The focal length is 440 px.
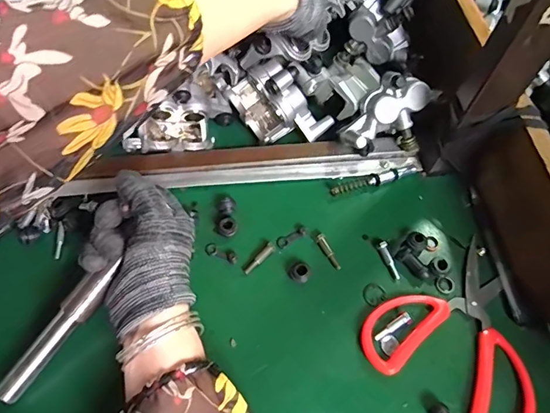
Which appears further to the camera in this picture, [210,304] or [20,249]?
[20,249]

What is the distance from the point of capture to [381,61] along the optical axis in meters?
0.48

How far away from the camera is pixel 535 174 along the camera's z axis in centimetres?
35.0

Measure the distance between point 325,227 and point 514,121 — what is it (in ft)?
0.59

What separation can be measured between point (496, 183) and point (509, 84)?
0.10 meters

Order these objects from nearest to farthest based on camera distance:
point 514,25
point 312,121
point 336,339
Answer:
1. point 514,25
2. point 336,339
3. point 312,121

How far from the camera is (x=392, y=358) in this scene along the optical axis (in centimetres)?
35.3

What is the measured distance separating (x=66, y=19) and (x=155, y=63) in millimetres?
49

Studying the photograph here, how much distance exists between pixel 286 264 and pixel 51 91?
25.3 centimetres

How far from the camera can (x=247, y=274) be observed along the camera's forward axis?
0.39m

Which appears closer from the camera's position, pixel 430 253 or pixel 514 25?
pixel 514 25

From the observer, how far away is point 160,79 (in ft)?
0.79

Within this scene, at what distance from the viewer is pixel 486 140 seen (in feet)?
1.30

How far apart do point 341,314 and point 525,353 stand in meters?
0.16

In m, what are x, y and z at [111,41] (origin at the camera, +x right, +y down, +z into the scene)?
(-0.075, -0.076, 0.204)

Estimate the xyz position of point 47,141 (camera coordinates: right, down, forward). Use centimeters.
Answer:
(-10.6, -3.0, 20.6)

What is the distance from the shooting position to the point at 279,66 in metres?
0.43

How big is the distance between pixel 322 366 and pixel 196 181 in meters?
0.20

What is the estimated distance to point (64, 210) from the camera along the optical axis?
39.7 centimetres

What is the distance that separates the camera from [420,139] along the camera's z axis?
450 mm

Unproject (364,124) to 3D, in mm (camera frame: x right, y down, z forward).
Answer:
(86, -79, 426)

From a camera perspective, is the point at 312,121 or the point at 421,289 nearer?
the point at 421,289

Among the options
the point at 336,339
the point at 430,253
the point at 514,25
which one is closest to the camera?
the point at 514,25
